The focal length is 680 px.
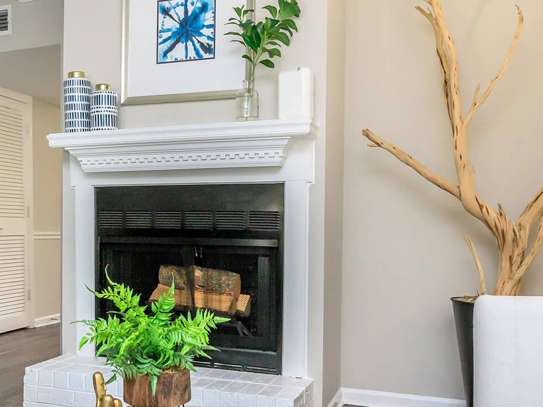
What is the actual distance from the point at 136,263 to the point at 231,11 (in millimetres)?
1339

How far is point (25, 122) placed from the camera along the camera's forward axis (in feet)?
19.7

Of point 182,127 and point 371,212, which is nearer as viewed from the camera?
point 182,127

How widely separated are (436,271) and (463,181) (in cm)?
54

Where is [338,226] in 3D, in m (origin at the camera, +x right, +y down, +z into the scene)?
(0.33, 0.13, 3.72)

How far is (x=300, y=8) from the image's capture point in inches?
134

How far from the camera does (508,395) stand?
2.15m

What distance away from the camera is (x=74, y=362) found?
10.8ft

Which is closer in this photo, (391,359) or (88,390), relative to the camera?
(88,390)

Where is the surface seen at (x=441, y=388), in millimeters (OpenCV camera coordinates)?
(855, 974, 3722)

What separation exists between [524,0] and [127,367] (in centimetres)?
301

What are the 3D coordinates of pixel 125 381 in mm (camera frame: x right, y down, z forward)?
(-361, 444, 1640)

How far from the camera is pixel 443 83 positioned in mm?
3641

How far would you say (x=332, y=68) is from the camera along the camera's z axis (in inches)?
138

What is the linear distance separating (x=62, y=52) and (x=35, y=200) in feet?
7.68

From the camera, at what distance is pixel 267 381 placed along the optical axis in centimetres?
315

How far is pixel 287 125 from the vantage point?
10.3 ft

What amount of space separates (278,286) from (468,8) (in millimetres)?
1728

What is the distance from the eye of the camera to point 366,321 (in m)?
3.82

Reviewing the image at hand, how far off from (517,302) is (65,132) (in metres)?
2.27
